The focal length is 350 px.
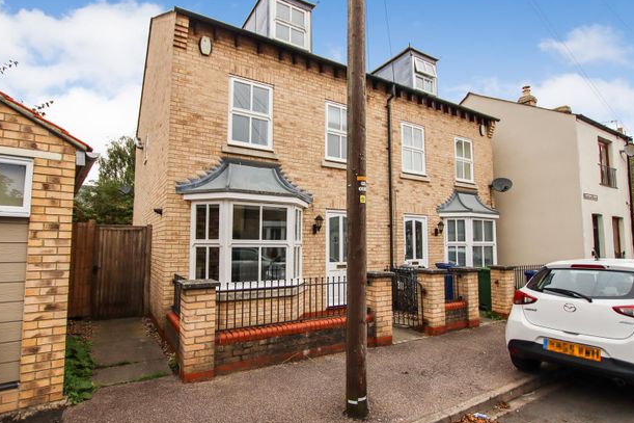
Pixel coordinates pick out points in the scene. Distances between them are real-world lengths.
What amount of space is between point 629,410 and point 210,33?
8786 mm

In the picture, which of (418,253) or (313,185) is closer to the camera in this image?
(313,185)

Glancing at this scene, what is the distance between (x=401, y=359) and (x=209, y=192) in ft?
13.9

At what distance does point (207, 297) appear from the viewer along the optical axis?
4.35 metres

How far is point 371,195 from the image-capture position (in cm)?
920

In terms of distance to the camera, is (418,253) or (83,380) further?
(418,253)

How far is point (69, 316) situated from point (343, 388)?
6405 mm

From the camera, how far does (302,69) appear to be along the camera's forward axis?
844cm

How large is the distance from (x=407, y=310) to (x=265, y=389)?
4.67 metres

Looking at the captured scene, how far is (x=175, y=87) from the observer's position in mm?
6685

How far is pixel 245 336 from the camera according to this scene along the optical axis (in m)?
4.61

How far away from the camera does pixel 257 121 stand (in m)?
7.70

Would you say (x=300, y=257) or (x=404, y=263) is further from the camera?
(x=404, y=263)

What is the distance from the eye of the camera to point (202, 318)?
169 inches

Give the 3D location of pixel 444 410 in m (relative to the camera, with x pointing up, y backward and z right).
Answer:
(-2.09, -3.69, 1.35)

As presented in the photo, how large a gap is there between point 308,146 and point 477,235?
6351 millimetres

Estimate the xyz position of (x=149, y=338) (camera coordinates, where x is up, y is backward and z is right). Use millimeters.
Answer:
(-2263, -6133, -2990)

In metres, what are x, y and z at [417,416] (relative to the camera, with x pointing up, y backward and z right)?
(-2.08, -3.54, 1.02)

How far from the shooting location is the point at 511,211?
41.6 ft

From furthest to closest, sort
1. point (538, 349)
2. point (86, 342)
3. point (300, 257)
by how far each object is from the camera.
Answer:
point (300, 257) → point (86, 342) → point (538, 349)

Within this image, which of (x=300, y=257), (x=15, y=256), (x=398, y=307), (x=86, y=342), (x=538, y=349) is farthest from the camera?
(x=398, y=307)

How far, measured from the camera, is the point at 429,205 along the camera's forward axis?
413 inches

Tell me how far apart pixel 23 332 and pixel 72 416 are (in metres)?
0.98
